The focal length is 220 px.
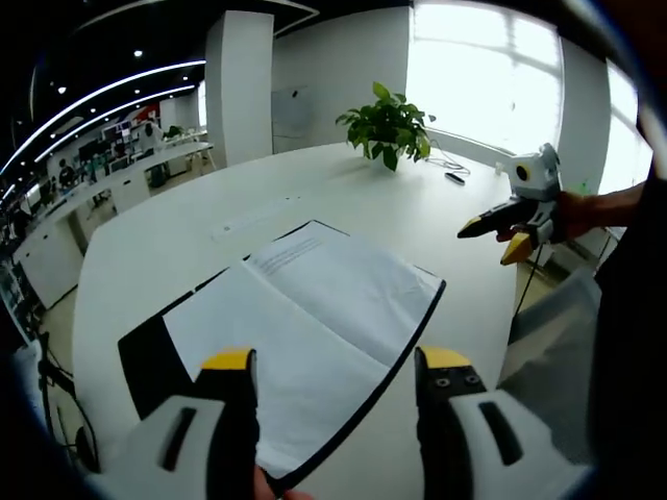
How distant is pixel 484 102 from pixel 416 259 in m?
2.32

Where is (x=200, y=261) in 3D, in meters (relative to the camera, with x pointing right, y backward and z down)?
(-0.268, -0.375, 0.023)

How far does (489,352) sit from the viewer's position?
0.24 metres

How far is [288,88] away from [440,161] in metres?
2.83

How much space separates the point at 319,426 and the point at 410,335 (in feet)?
0.53

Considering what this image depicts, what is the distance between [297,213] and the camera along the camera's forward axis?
1.758 feet

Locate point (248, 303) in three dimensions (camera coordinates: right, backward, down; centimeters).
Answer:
(-12.9, -29.9, 7.8)

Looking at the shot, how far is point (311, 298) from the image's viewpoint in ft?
1.02

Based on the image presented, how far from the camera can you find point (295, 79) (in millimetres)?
2523

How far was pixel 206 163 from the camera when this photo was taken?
3.90 m

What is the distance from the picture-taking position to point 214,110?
6.684ft

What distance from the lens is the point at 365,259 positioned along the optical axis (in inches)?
15.13

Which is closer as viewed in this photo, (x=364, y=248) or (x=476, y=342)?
(x=476, y=342)

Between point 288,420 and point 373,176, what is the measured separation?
808mm

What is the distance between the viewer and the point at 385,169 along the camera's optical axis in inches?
34.17

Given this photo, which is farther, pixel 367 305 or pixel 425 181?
pixel 425 181

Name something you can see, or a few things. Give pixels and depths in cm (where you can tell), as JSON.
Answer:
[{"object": "potted plant", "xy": [388, 125], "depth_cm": 74.6}, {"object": "folder", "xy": [147, 359]}]
